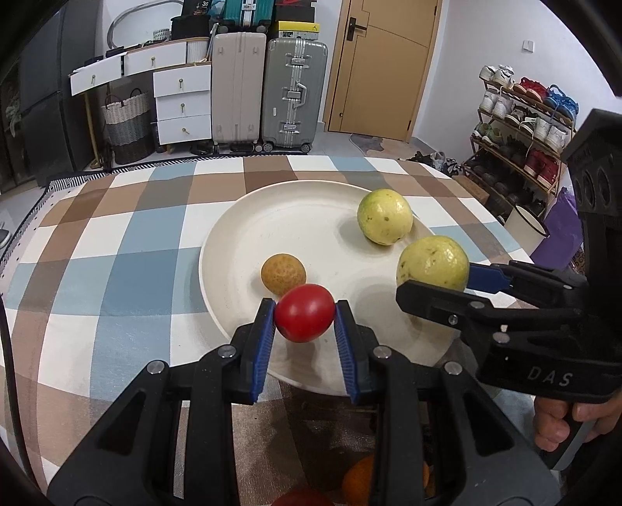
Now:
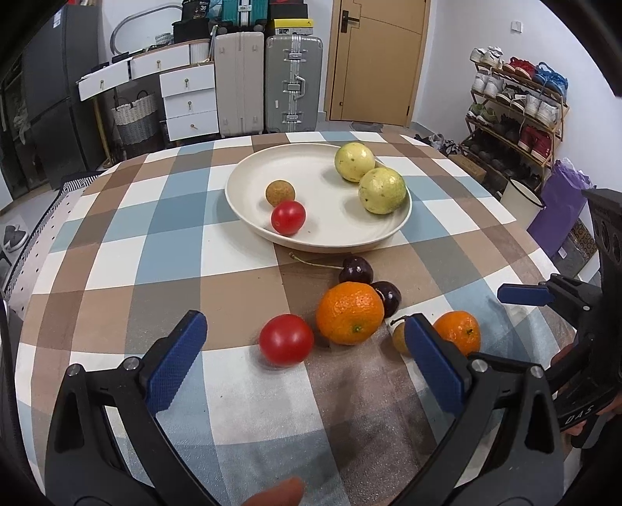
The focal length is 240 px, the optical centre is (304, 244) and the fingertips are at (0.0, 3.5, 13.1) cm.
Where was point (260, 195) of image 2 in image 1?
[253, 269]
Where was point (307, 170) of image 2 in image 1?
[318, 221]
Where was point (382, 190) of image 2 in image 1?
[437, 275]
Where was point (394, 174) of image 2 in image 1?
[451, 248]
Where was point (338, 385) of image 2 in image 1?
out of view
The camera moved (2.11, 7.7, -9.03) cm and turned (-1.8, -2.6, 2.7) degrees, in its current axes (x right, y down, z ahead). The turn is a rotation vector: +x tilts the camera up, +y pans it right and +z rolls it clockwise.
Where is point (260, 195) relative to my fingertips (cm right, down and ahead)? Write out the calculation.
In image 1: (253, 269)
Lens distortion: small
Corrected for the turn = (253, 269) rotated by (1.8, 2.6, -2.7) degrees = (265, 263)
Parallax in y = 263 − 195 = 68 px
Pixels from centre = 263 − 244 = 19 px
Depth = (focal length × move down − pixels from centre × move ahead) ÷ parallax = (240 × 7.7 − 19 × (-9.03)) ÷ 68 = (1848 − (-171.57)) ÷ 68 = 2019.57 ÷ 68 = 29.7 cm
Right of the camera = (x − centre x) × depth ÷ focal length = (260 − 304) × 29.7 ÷ 240 = -5.4 cm
Down from the camera = (y − centre y) × depth ÷ focal length = (195 − 244) × 29.7 ÷ 240 = -6.1 cm
Offset = (right, down, depth) − fingertips = (-5.4, -6.1, 29.7) − (0.0, 3.5, 13.1) = (-5.4, -9.6, 16.6) cm
Between the fingers? no
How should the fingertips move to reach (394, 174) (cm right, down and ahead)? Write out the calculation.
In image 1: (451, 248)
Lens distortion: too large to triangulate
Depth by eye ≈ 25.7 cm
Right of the camera ≈ 10.6 cm
Down from the camera ≈ -8.1 cm
Offset = (right, down, depth) − fingertips = (10.6, -8.1, 25.7) − (0.0, 3.5, 13.1) = (10.6, -11.6, 12.6) cm
Between the fingers? no
